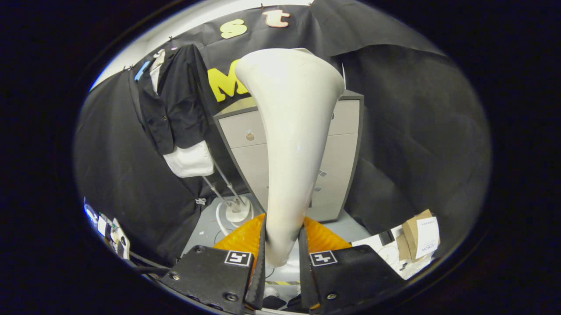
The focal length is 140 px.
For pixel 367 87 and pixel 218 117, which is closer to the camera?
pixel 218 117

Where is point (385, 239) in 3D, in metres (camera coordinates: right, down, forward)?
(0.396, 0.362, 0.346)

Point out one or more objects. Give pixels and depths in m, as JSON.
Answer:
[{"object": "hanging clothes", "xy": [175, 109], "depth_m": 0.433}, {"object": "drawer cabinet", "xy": [337, 175], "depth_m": 0.608}]

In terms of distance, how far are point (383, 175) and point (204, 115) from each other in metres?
1.034

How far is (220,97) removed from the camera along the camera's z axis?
0.812 metres

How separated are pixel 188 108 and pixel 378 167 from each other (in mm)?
1088

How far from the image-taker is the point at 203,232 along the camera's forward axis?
1138 millimetres

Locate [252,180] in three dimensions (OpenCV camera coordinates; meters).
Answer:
(-0.149, 0.114, 0.644)

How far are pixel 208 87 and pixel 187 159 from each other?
0.390 meters

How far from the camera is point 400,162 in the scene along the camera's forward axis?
21.52 inches

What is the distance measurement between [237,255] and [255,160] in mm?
510

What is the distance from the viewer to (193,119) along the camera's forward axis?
480 mm

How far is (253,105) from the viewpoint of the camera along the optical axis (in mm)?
433

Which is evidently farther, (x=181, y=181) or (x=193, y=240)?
(x=181, y=181)

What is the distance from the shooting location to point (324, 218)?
0.951 m

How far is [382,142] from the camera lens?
655mm

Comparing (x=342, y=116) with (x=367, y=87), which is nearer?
(x=342, y=116)

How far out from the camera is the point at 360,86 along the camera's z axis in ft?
2.024
